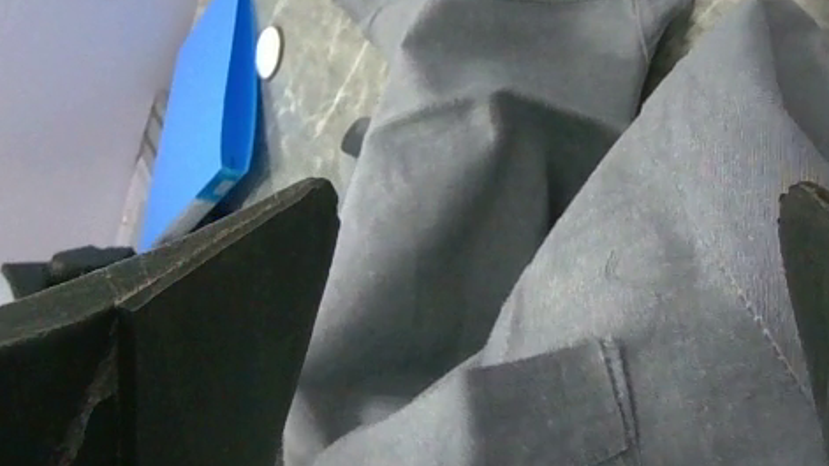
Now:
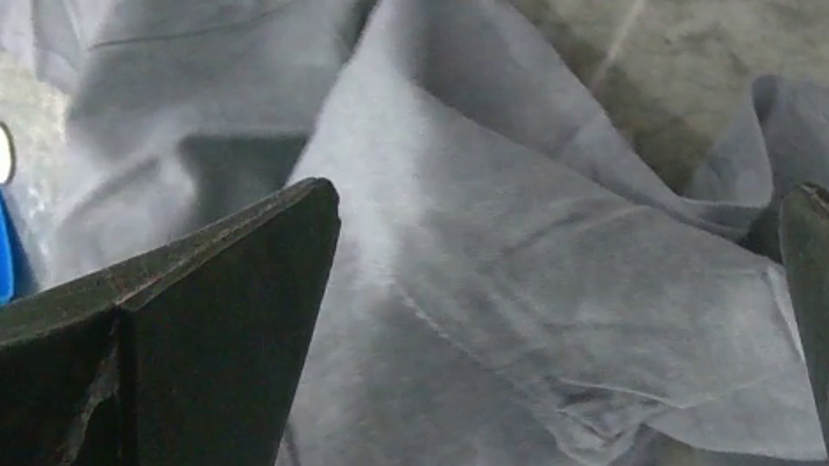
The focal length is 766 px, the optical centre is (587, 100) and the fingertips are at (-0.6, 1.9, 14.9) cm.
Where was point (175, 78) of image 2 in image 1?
[490, 35]
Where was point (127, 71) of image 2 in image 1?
[457, 17]
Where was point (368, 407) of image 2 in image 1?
[708, 401]
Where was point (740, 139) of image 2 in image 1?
out of view
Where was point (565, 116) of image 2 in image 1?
out of view
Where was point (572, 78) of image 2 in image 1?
out of view
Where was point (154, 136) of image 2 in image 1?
[470, 80]
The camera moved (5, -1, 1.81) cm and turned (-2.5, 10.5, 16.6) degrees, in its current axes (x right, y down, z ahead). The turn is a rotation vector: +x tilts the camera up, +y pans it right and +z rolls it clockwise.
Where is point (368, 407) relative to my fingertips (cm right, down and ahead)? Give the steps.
In image 1: (708, 401)
Lens distortion: small
Corrected for the turn = (708, 401) rotated by (2.5, -10.5, -16.6) degrees = (641, 332)
Shift in x = 641 - 368 = 273 px
Pixels from centre = 641 - 587 = 54 px
Depth = (focal length × move right - pixels from centre × move ahead) / shift = (766 × 5 - 54 × 1.81) / 273 = (3830 - 97.74) / 273 = 3732.26 / 273 = 13.7 cm
Right of the camera = (x - centre x) × depth / focal length = (368 - 587) × 13.7 / 766 = -3.9 cm
Down from the camera = (y - centre y) × depth / focal length = (407 - 100) × 13.7 / 766 = 5.5 cm
Offset = (right, down, depth) - fingertips = (-3.9, 5.5, 13.7) - (-0.6, 1.9, 14.9) = (-3.3, 3.6, -1.2) cm
Would closing now pinch that exact spot? maybe
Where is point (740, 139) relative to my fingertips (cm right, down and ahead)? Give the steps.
In image 1: out of view, so can't triangulate
Estimated depth ≈ 20.6 cm
Right of the camera = (x - centre x) × depth / focal length = (740 - 587) × 20.6 / 766 = 4.1 cm
Down from the camera = (y - centre y) × depth / focal length = (139 - 100) × 20.6 / 766 = 1.0 cm
Offset = (right, down, depth) - fingertips = (4.1, 1.0, 20.6) - (-0.6, 1.9, 14.9) = (4.7, -0.9, 5.7) cm
Would closing now pinch that exact spot? no
